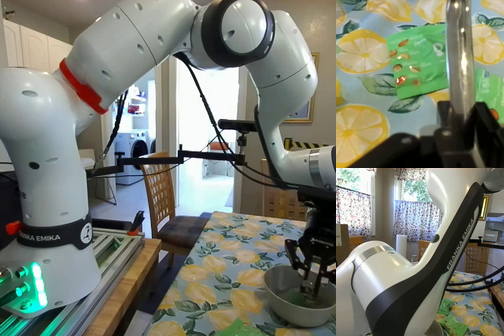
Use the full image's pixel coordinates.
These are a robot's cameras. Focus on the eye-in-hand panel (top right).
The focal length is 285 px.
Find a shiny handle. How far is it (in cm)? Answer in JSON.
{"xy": [460, 52], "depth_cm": 16.3}
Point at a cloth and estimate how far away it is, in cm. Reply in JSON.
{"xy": [356, 95], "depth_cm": 31.6}
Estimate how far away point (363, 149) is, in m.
0.270
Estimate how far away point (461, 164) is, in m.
0.097
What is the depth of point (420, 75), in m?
0.330
